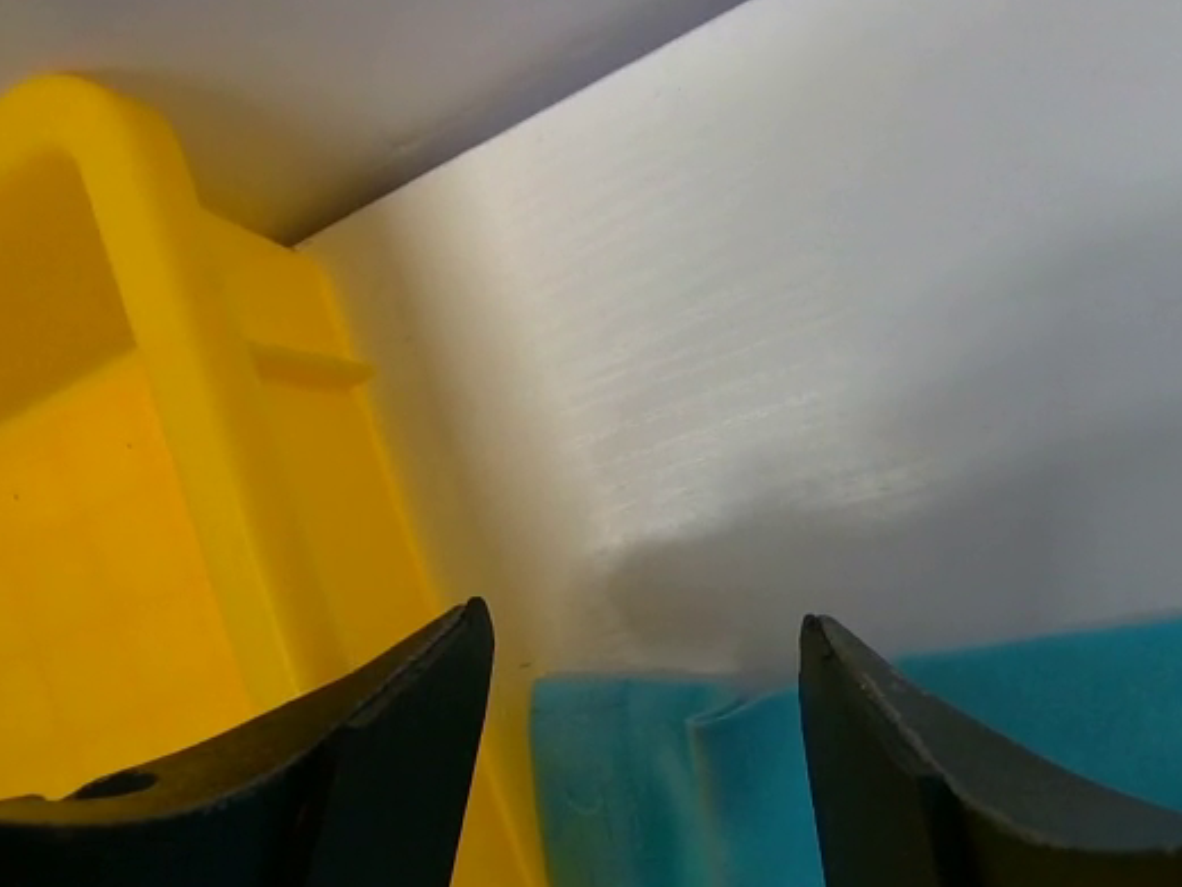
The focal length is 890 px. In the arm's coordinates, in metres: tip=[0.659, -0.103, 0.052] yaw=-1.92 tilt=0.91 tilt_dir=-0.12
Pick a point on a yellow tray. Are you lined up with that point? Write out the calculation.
Yellow tray: pixel (132, 491)
Where the gripper would land if lowered straight down: (688, 614)
Offset right in the picture: about -0.125 m
Offset up in the picture: about 0.024 m
Picture right, in the arm's axes = (cos(yaw), sin(yaw)) = (cos(-1.92), sin(-1.92)) = (-0.342, -0.940)
Picture up, in the arm's axes = (-sin(yaw), cos(yaw)) = (0.940, -0.342)
Move = offset right * picture right + offset up * picture up = -0.125 * (-0.342, -0.940) + 0.024 * (0.940, -0.342) = (0.065, 0.109) m
Target = tip + move = (0.659, -0.103) + (0.065, 0.109) = (0.724, 0.006) m
Length of the move = sqrt(0.065^2 + 0.109^2) = 0.127 m
Lined up (within 0.02 m)? 0.127 >= 0.02, so no
